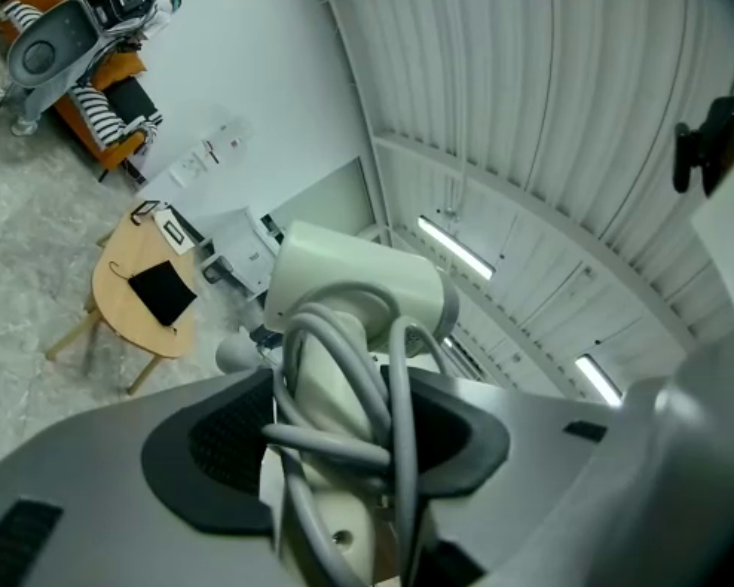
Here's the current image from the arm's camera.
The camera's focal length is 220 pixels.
The image puts the bag at (162, 290) at a depth of 0.70 m.
The depth of the surface at (305, 202) is 2.97 m.
The surface at (231, 213) has a depth from the camera of 2.25 m.
Comparing how far the surface at (214, 277) and the surface at (239, 284) are from the camera, the farther is the surface at (239, 284).
Comparing how far the surface at (263, 210) and the surface at (437, 70) are from the camera, the farther is the surface at (263, 210).
Judging by eye, the surface at (452, 397) is 0.08 m from the camera.
The surface at (214, 277) and the bag at (162, 290) sit about 1.54 m from each other.
